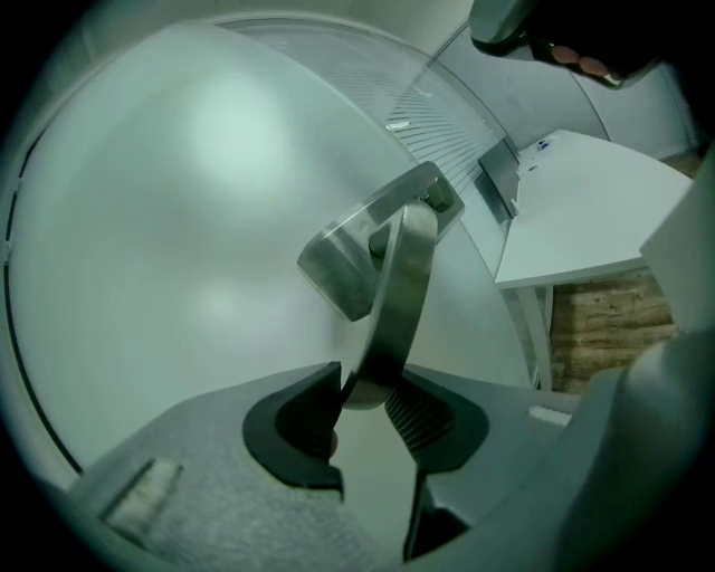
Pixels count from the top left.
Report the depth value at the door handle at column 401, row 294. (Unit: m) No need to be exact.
0.06
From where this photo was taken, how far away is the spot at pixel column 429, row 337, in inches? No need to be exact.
10
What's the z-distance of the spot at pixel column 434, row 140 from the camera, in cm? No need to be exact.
38
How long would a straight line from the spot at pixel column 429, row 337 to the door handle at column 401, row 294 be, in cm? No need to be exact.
25
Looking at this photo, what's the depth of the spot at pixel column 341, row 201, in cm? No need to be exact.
24
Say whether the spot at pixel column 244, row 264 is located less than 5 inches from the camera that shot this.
No
